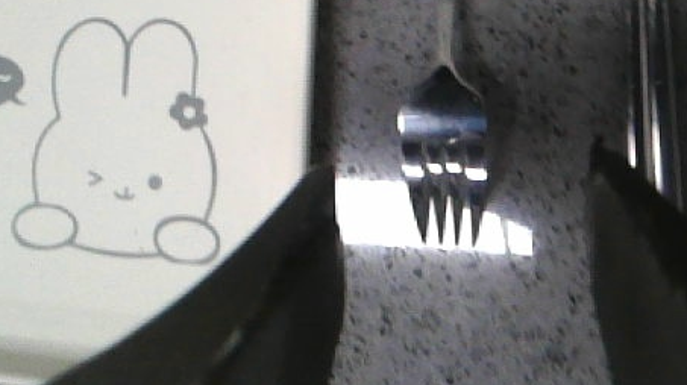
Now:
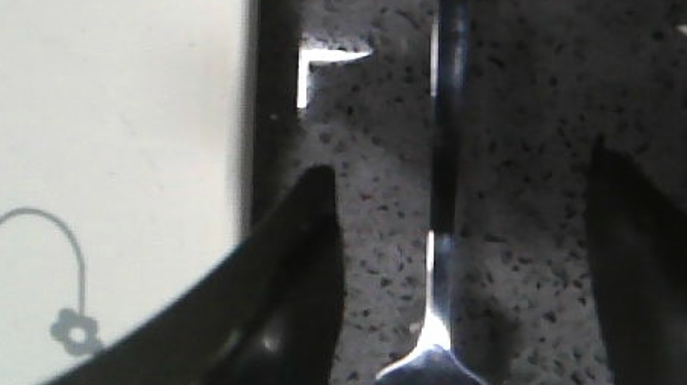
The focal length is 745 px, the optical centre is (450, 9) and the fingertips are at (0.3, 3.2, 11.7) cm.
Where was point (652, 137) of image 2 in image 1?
out of view
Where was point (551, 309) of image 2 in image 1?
[523, 68]
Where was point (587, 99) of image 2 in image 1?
out of view
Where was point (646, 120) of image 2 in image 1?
out of view
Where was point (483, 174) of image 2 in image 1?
out of view
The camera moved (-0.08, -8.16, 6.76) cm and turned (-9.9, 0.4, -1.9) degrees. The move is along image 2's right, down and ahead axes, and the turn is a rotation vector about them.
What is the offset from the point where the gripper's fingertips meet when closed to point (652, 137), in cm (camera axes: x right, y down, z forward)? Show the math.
Match in image 1: out of view, so can't triangulate
Depth ≈ 14.4 cm
Right of the camera = (x − centre x) × depth / focal length = (652 − 450) × 14.4 / 745 = 3.9 cm
Down from the camera = (y − centre y) × depth / focal length = (137 − 9) × 14.4 / 745 = 2.5 cm
Offset = (right, down, depth) − fingertips = (3.9, 2.5, 14.4) − (0.3, 3.2, 11.7) = (3.6, -0.7, 2.7) cm
Is that point where the fingertips would close? no
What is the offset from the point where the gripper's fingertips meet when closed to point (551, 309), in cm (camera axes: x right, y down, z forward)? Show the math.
Match in image 1: (523, 68)
Lens distortion: small
Corrected for the turn = (523, 68) rotated by (9.9, -0.4, 1.9) degrees = (518, -59)
Disparity in y = -59 − 309 = -368 px
Pixels from centre = -59 − 9 = -68 px
Depth = (focal length × move down − pixels from centre × move ahead) / disparity = (745 × (-8.16) − (-68) × 6.76) / (-368) = (-6079.2 − (-459.68)) / (-368) = -5619.52 / (-368) = 15.3 cm
Right of the camera = (x − centre x) × depth / focal length = (551 − 450) × 15.3 / 745 = 2.1 cm
Down from the camera = (y − centre y) × depth / focal length = (309 − 9) × 15.3 / 745 = 6.2 cm
Offset = (right, down, depth) − fingertips = (2.1, 6.2, 15.3) − (0.3, 3.2, 11.7) = (1.8, 3.0, 3.6) cm
Is that point where the fingertips would close? no
